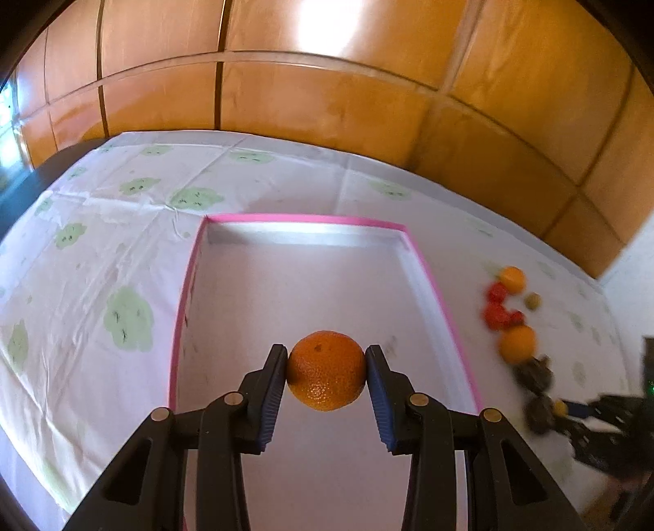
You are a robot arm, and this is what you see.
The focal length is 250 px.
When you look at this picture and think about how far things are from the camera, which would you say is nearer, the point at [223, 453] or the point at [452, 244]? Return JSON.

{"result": "point at [223, 453]"}

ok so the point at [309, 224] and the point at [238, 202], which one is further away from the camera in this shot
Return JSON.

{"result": "point at [238, 202]"}

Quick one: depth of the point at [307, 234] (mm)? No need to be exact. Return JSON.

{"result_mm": 219}

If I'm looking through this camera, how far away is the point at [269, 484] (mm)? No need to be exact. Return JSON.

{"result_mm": 109}

